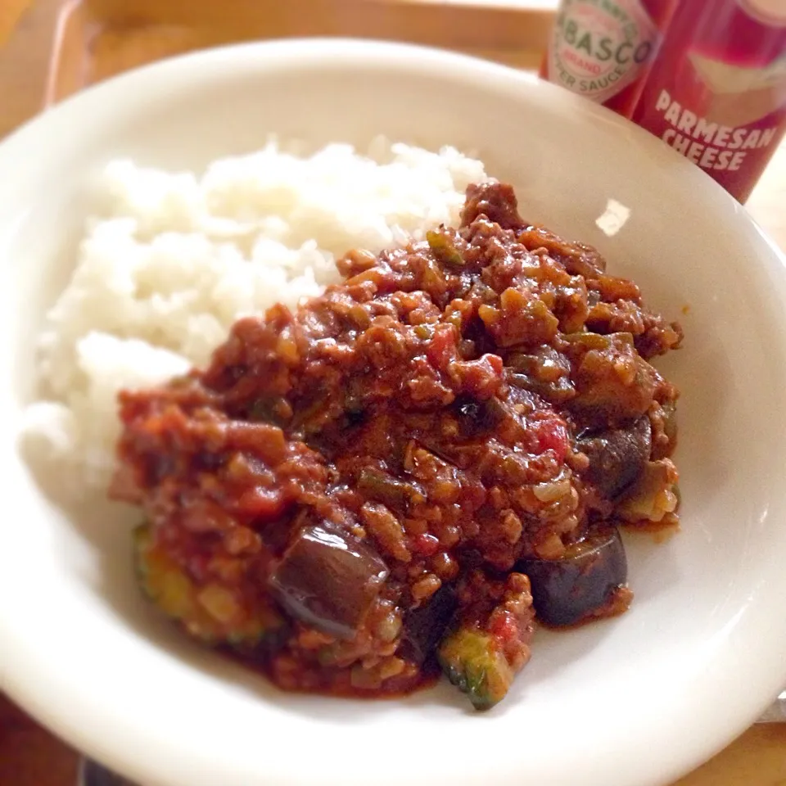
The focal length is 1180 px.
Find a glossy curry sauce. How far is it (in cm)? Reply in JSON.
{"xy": [407, 458], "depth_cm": 30.6}
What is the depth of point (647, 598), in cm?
32.9
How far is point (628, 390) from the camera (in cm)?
33.2
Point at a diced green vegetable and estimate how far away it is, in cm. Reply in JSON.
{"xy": [197, 601], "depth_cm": 27.6}
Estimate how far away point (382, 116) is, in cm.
39.4
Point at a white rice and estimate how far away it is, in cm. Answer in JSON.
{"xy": [213, 269], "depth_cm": 29.7}
